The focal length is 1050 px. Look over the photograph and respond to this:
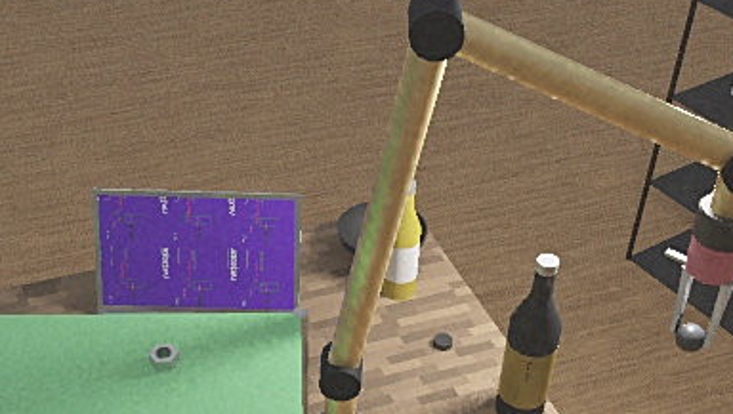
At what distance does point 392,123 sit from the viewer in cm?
122.4

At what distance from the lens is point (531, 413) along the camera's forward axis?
159.0cm

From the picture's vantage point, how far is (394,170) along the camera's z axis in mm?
1249

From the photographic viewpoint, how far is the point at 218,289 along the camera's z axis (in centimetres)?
176.2

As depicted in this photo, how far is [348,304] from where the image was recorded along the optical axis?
1383mm

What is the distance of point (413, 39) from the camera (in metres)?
1.137

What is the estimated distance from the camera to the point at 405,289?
1.823m

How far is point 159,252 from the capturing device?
1745 mm

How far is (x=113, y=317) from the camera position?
1.373m
